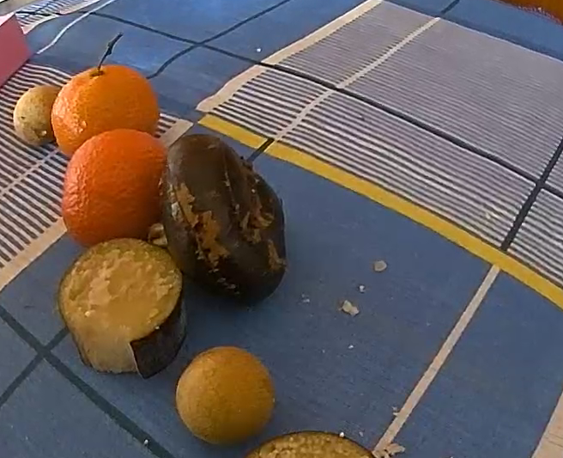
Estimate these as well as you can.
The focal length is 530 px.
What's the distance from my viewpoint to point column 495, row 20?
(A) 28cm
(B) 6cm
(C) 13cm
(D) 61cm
(A) 28cm
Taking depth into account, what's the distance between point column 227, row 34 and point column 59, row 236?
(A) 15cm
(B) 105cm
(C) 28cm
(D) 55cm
(A) 15cm
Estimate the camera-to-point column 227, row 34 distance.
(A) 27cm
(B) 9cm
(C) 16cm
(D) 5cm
(A) 27cm
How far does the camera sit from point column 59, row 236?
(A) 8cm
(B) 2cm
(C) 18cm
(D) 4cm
(C) 18cm
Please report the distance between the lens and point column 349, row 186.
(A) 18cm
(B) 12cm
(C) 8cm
(A) 18cm
